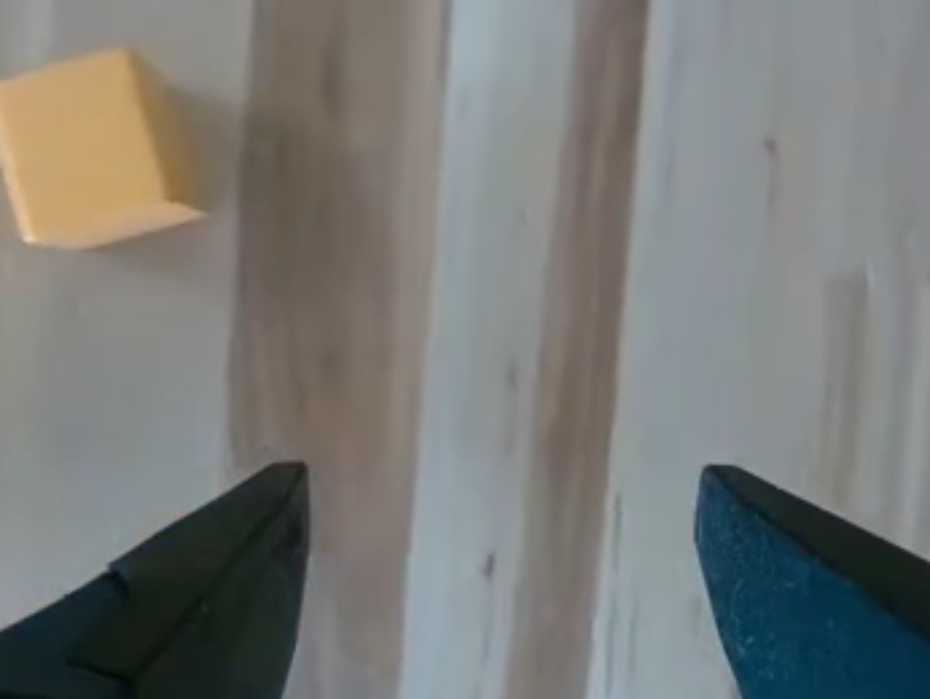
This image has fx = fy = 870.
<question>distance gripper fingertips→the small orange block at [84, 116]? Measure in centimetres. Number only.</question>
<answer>11.2</answer>
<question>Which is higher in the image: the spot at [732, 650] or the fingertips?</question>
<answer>the fingertips</answer>
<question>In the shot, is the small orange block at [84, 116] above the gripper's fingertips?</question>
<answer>yes</answer>
